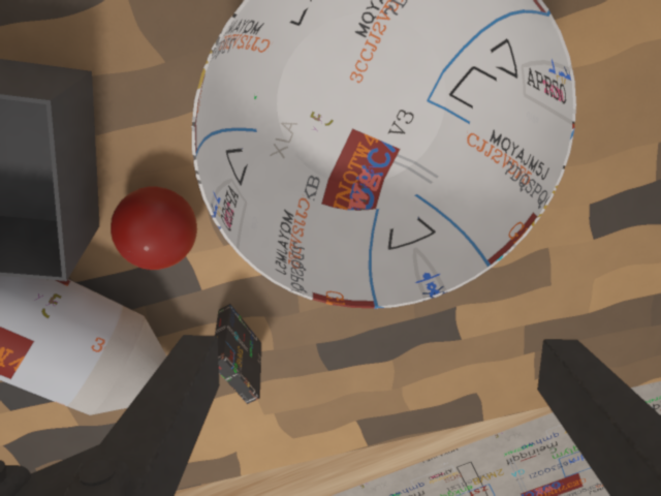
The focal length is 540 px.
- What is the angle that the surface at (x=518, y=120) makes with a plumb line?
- 21 deg
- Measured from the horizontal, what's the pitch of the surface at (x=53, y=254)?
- 90 deg
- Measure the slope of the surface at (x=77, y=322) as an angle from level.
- 63 deg
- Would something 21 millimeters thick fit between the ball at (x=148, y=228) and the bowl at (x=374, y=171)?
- Yes
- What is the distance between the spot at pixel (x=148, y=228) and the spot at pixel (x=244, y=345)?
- 98 millimeters
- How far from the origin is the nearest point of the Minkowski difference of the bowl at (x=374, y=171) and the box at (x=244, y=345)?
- 71 millimeters
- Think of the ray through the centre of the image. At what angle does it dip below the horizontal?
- 60 deg
